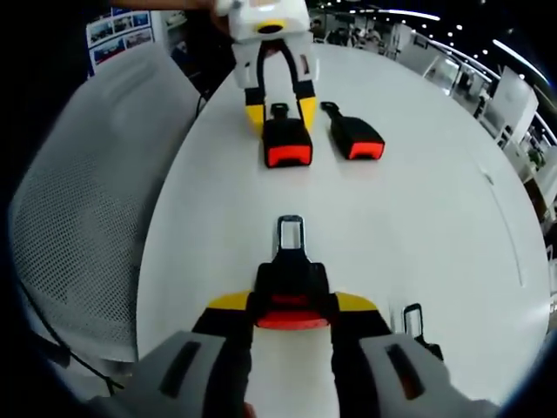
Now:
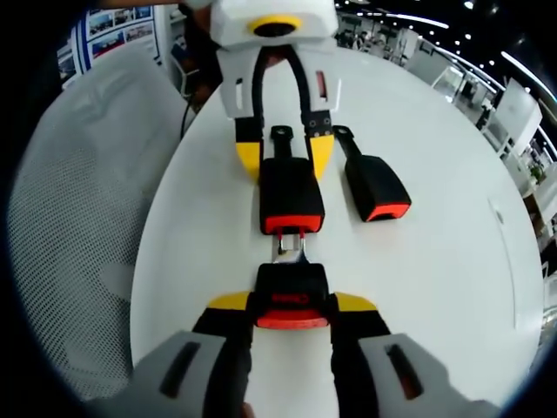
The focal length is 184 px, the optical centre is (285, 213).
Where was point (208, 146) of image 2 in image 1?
[220, 120]
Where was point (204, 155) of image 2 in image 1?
[218, 126]
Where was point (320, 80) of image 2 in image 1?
[303, 61]
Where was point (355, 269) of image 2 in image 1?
[342, 191]
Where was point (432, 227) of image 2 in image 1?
[413, 171]
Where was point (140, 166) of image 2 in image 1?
[163, 137]
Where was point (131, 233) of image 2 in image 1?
[153, 187]
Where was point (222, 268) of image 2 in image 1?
[233, 193]
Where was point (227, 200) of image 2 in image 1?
[238, 151]
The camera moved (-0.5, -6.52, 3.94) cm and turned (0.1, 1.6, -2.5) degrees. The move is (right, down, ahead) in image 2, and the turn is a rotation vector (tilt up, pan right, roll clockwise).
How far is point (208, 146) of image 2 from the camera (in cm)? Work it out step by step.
In image 1: (220, 120)
Lens distortion: too large to triangulate
Depth by eye ~ 21.0 cm
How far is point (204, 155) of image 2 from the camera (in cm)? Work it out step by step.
In image 1: (218, 126)
Lens distortion: too large to triangulate
Depth by eye ~ 20.1 cm
